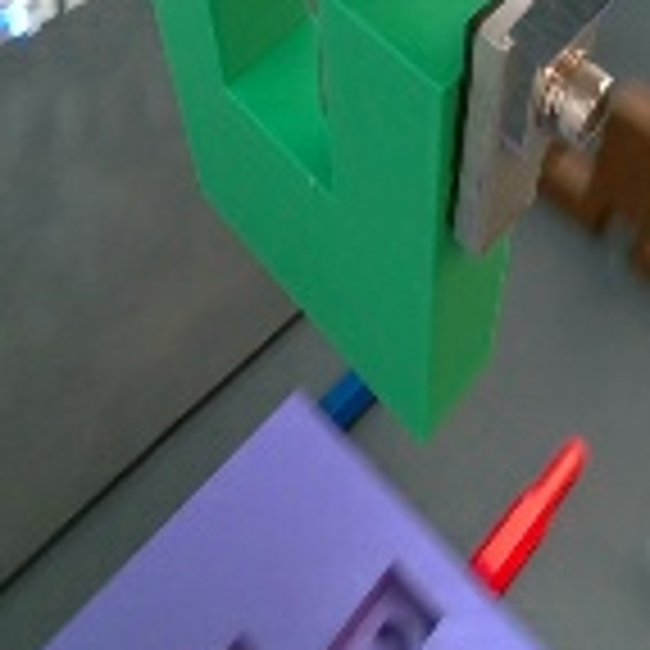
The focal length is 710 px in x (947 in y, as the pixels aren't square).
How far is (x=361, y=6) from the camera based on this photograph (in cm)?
12.4

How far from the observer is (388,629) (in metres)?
0.386

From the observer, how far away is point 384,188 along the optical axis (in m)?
0.143

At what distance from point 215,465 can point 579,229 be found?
33.9 centimetres

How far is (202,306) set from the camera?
494 millimetres

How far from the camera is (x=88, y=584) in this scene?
1.416 ft

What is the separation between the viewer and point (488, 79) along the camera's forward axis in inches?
4.35

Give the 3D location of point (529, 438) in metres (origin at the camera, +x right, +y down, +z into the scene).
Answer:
(0.141, 0.059, 0.483)

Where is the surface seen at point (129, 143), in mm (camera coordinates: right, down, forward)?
(-126, -89, 467)

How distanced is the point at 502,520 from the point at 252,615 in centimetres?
16.4

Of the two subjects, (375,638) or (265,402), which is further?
(265,402)

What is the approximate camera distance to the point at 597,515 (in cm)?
45.2

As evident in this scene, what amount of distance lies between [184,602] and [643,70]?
0.515 meters

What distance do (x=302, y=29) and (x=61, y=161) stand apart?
0.299 meters

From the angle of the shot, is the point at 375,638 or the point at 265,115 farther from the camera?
the point at 375,638

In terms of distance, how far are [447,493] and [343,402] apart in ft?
0.267

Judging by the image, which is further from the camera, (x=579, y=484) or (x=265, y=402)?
(x=265, y=402)

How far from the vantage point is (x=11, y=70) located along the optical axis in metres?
0.430

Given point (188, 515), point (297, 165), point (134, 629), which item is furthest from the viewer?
point (188, 515)

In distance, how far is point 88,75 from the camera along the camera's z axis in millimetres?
453

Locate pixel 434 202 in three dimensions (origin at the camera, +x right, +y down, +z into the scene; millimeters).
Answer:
(20, -17, 132)

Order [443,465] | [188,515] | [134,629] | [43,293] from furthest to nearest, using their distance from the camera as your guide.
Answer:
[443,465], [43,293], [188,515], [134,629]

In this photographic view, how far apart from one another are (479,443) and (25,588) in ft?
0.950
